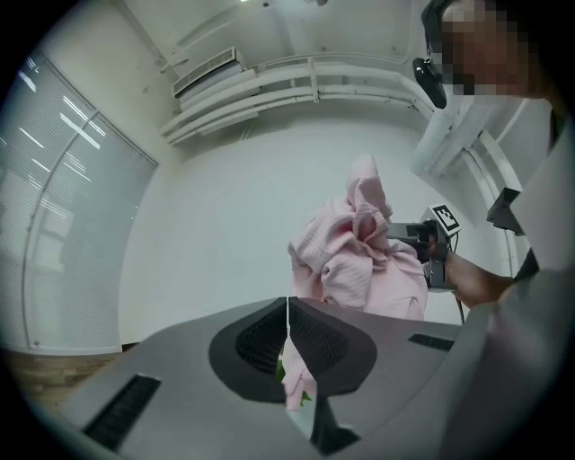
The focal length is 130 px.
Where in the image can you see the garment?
(359,260)

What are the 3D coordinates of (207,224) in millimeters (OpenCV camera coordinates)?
(-714, -60, 1115)

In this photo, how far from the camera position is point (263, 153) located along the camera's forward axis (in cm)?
124.7

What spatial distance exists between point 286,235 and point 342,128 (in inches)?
50.44

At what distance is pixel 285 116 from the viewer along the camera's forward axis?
1.430m

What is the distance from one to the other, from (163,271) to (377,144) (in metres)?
2.454

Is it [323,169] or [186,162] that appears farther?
[186,162]

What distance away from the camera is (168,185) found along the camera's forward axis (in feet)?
5.072

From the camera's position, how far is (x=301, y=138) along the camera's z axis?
47.53 inches

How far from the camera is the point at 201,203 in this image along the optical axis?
1221 mm

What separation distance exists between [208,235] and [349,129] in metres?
1.710

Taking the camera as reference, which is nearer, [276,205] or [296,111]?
[276,205]

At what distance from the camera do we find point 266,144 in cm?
129.3

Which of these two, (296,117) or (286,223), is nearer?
(286,223)

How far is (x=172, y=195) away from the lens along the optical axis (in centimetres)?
142.1

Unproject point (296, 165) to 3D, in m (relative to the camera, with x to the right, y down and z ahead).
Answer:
(0.089, -0.562, 1.098)

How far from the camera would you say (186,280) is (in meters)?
0.982

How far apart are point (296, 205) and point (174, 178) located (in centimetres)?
189.0
